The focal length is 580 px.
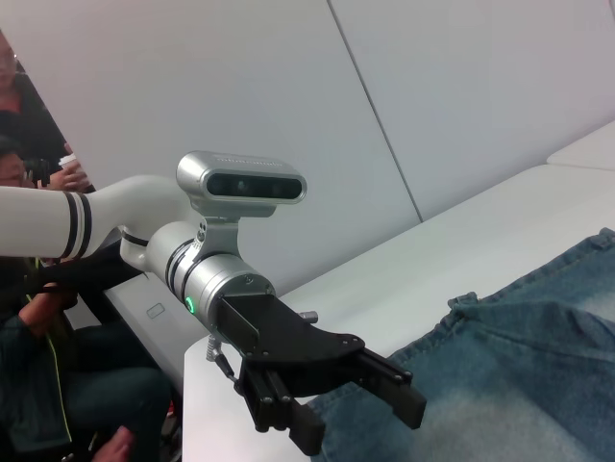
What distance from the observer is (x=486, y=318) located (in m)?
0.51

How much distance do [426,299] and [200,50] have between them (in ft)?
1.42

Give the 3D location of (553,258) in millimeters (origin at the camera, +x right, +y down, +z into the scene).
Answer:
(243, 26, 594)

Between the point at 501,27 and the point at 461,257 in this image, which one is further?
the point at 501,27

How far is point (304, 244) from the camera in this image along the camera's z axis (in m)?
0.86

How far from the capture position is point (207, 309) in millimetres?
424

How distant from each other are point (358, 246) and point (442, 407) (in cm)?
44.5

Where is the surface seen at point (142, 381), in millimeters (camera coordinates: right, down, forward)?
(-342, 300, 1178)

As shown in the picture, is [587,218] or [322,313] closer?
[587,218]

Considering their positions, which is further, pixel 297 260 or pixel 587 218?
pixel 297 260

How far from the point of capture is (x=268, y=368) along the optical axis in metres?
0.34

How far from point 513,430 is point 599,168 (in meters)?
0.48

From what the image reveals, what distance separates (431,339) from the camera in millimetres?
533

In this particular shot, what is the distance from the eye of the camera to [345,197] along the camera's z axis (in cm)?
85.5

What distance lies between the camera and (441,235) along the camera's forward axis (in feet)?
2.59

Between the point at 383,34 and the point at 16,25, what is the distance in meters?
0.47

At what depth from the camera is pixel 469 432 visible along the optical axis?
411 millimetres
